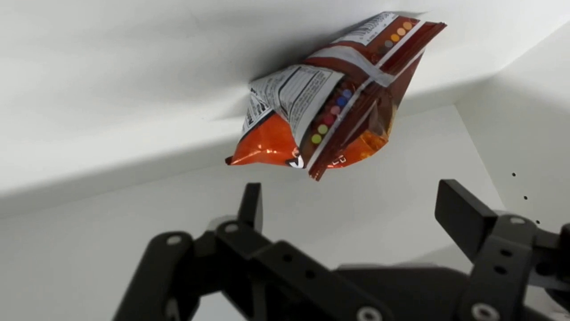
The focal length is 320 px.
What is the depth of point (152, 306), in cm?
7.9
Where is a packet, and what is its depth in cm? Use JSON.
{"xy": [332, 102], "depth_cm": 18.4}
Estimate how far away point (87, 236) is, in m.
0.367
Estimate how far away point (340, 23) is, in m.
0.210
